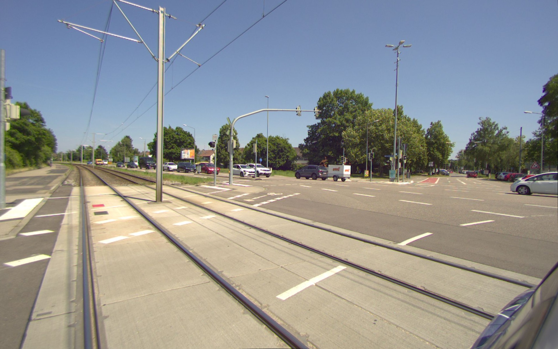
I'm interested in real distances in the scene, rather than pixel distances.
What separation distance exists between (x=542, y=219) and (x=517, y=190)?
13120mm

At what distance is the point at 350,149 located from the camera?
48856 millimetres

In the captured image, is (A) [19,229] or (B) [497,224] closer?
(A) [19,229]

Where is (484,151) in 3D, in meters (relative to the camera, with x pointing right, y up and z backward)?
(58.02, 5.20, -79.90)

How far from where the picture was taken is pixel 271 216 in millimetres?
8605

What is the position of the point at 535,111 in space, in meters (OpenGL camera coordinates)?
(30.56, 6.79, -33.91)

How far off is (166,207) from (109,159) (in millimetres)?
73812

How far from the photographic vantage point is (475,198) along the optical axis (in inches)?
527

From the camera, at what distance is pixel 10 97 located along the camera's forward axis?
28.5 ft

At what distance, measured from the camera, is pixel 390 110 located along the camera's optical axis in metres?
48.8

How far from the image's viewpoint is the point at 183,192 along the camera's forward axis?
49.2 ft

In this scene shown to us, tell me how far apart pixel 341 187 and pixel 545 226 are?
38.6 feet

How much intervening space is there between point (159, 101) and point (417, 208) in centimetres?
1026

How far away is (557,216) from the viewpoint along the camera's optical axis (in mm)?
8553

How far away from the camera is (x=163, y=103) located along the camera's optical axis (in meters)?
11.2

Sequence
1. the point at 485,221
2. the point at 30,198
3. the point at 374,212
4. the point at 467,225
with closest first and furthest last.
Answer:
1. the point at 467,225
2. the point at 485,221
3. the point at 374,212
4. the point at 30,198

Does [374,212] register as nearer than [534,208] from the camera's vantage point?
Yes

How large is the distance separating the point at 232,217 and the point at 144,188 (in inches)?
431

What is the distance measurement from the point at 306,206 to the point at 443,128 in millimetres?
79214

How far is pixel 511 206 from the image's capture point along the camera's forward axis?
10530 mm

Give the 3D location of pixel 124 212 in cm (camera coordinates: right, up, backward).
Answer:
(-456, -120, -873)

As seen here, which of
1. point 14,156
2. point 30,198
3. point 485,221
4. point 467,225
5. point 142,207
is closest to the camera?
point 467,225

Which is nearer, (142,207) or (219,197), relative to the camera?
(142,207)
